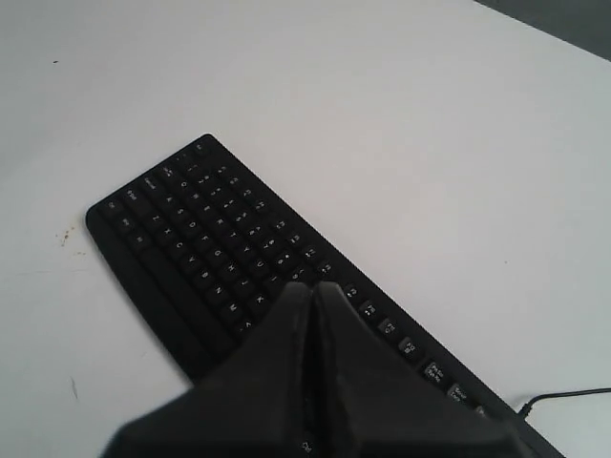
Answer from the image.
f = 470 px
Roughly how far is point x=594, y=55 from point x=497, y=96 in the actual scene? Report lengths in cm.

14.4

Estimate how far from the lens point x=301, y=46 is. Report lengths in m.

0.587

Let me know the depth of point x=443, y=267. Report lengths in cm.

40.4

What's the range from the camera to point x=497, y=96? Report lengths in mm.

525

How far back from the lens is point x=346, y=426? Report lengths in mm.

56

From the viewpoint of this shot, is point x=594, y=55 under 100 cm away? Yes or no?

yes

